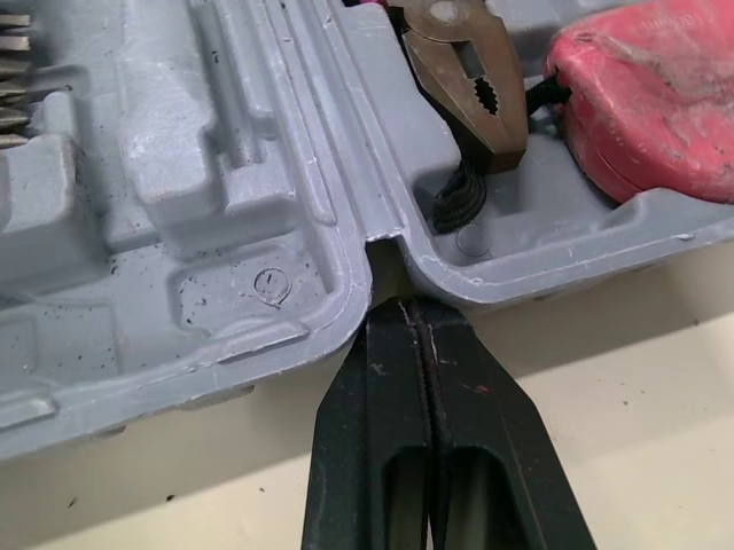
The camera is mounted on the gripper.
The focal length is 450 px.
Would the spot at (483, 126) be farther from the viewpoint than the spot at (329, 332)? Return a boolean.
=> true
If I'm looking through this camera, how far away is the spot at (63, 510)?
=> 0.086 meters
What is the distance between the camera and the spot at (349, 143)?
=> 0.101 meters
